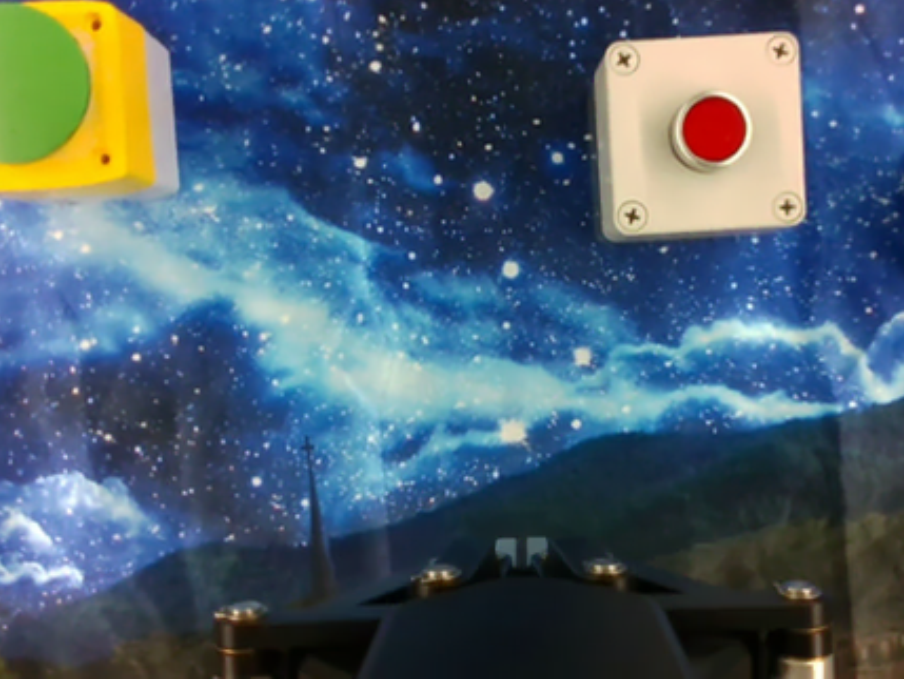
Query: A card covers exactly one half of the image, right or left. Which half must it be if the part of the yellow box seen at <114, 161> is showing?
Result: Right
Query: Suppose you trimmed away the right half of the picture. Would most of the yellow box seen at <114, 161> remain?
Result: Yes
Query: If the camera had to dodge the red button seen at <711, 123>, which way should it dodge, right or left?
Result: Left
